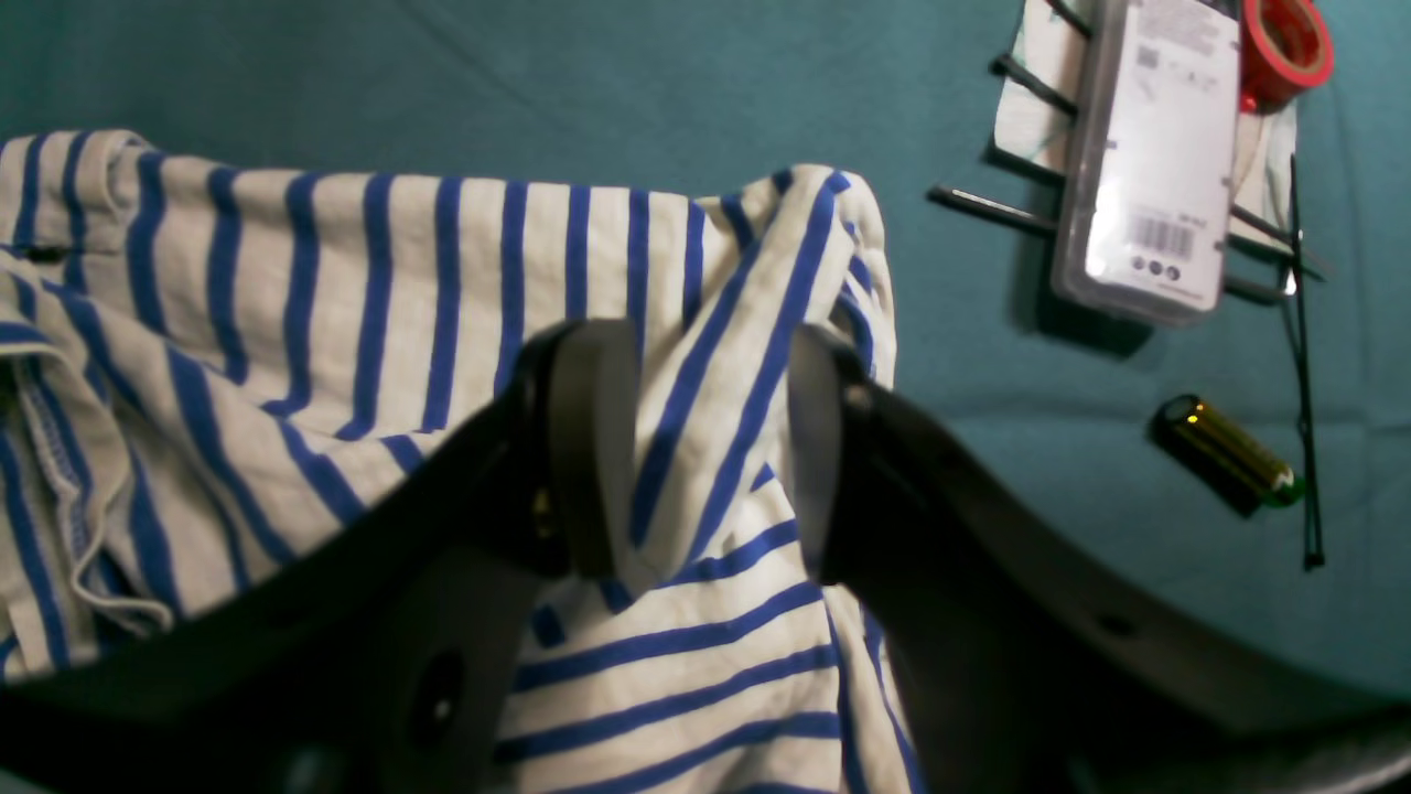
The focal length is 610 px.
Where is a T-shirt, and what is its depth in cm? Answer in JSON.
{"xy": [707, 420], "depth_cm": 14.0}
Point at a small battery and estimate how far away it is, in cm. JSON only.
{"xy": [1218, 451], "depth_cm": 20.1}
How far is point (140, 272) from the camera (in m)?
0.164
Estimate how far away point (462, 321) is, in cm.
17.3
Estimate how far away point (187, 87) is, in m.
0.173
